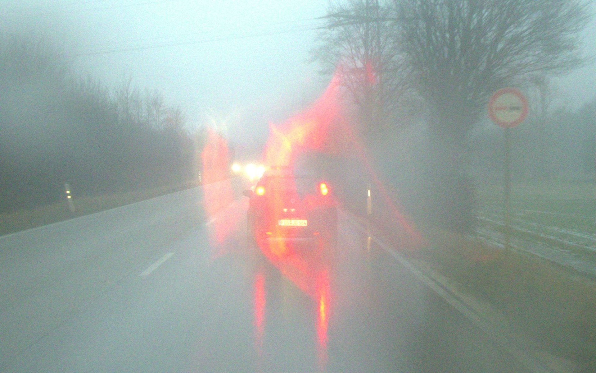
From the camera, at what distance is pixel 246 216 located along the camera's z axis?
1835 centimetres

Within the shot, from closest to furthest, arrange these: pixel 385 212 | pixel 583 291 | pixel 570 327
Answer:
pixel 570 327 < pixel 583 291 < pixel 385 212

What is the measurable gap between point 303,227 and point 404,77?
388 centimetres

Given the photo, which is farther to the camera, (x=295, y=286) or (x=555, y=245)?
(x=295, y=286)

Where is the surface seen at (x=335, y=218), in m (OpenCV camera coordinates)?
(0.67, 0.61, 18.32)

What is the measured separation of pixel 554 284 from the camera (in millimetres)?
12653

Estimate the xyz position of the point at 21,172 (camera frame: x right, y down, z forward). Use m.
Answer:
(-11.25, -0.40, 43.54)

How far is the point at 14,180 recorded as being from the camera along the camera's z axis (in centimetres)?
4320

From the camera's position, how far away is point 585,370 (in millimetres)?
8366

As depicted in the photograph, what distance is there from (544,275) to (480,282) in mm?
1217

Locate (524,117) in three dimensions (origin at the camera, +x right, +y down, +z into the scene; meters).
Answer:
(3.31, -0.94, 15.39)

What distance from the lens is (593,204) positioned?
15210mm

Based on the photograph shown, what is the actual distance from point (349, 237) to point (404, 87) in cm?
370

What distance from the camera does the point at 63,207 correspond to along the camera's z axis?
1271 inches

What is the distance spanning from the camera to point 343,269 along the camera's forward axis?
60.1ft

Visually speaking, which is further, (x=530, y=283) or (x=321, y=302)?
(x=321, y=302)

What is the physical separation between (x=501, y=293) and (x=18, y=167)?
113 feet

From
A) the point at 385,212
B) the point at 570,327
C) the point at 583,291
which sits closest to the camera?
the point at 570,327

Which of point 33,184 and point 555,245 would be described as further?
point 33,184

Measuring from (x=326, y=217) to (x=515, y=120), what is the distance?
14.0 feet

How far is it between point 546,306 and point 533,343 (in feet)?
6.72

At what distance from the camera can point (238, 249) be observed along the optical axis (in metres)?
18.2

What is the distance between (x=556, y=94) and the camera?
1531 centimetres
